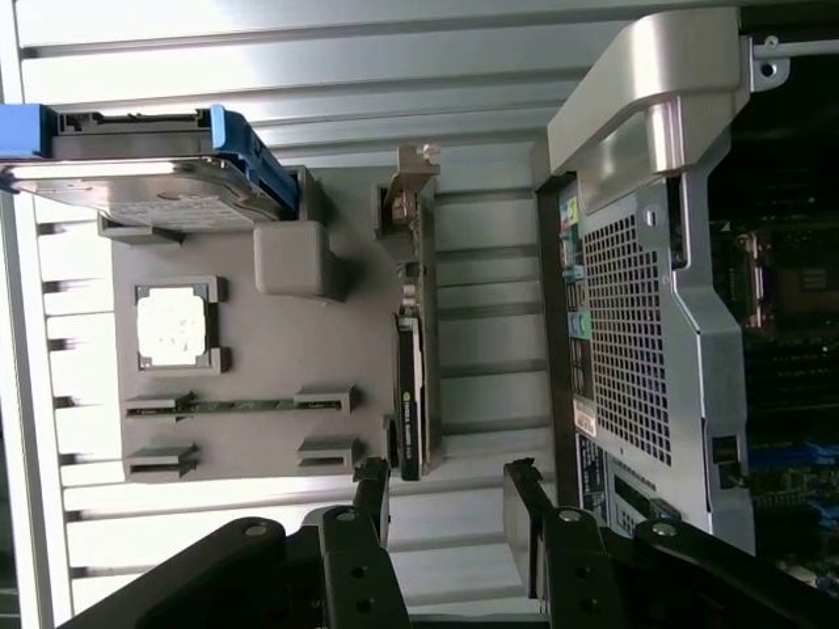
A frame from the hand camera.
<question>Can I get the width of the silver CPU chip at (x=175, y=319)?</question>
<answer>Just about 4.8 cm.</answer>
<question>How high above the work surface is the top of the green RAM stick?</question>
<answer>It reaches 3.3 cm.</answer>
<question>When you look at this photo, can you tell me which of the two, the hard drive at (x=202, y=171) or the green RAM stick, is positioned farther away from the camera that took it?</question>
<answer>the green RAM stick</answer>
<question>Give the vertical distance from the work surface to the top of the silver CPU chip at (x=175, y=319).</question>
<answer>Its top is 2.5 cm up.</answer>
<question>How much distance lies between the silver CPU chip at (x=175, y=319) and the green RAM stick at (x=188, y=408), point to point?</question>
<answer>My estimate is 5.8 cm.</answer>
